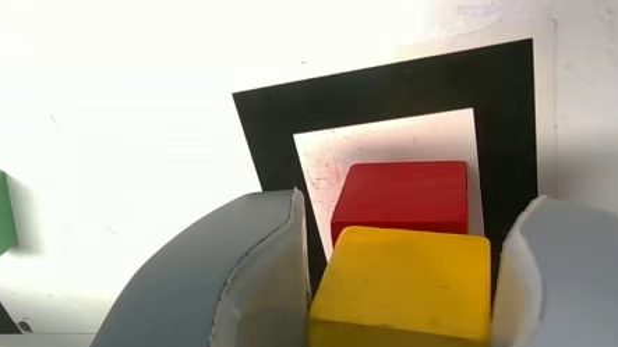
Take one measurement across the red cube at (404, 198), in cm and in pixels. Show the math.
Real size ≈ 4.0 cm
Edge pixels: (336, 205), (467, 193)
Apparent size = sqrt((467 - 336)^2 + (205 - 193)^2) = 132 px
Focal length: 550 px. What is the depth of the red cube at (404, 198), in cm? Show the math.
Depth = focal length * real size / apparent size = 550 * 4.0 / 132 = 16.7 cm
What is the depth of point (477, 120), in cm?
17.5
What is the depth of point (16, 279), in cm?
27.8
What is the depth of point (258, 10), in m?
0.173
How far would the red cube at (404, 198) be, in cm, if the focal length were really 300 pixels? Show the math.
Depth = focal length * real size / apparent size = 300 * 4.0 / 132 = 9.1 cm
